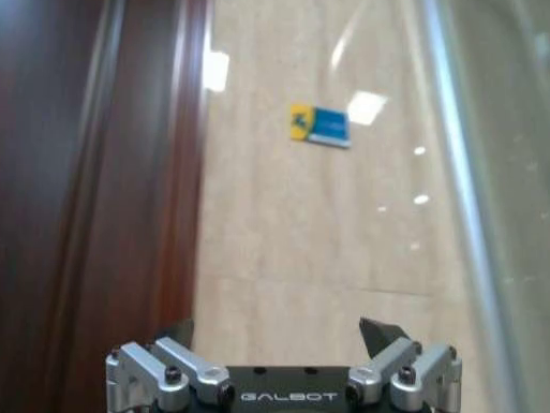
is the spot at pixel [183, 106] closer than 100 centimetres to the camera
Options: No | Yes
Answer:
Yes
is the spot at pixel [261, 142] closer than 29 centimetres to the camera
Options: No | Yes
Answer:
No
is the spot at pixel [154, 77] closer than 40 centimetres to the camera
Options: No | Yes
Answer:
No
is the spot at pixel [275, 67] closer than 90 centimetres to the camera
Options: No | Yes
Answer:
Yes
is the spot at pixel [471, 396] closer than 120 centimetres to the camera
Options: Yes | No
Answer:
Yes
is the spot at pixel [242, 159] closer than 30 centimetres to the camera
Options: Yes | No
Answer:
No
